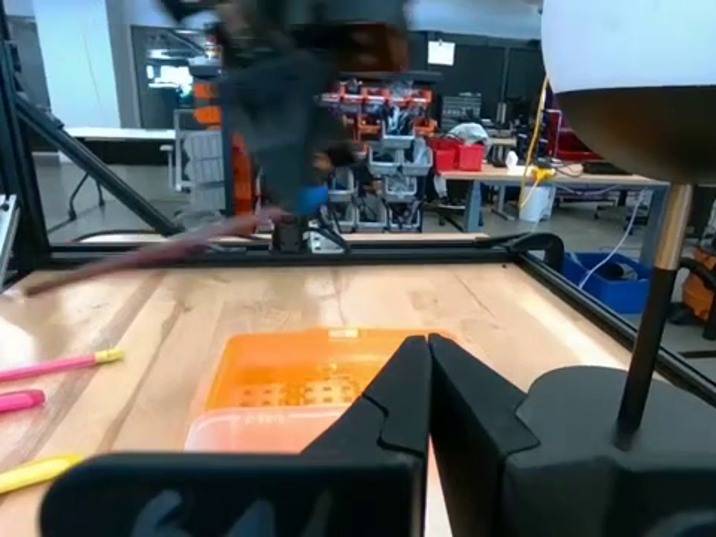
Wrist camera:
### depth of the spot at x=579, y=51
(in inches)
10.0 in

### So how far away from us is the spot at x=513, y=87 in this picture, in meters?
4.343 m

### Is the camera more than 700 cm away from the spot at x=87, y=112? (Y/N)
N

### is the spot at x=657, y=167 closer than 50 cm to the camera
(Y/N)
Y

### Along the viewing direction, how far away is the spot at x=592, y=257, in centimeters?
285.9 cm

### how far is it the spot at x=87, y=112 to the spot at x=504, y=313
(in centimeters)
495.2 cm

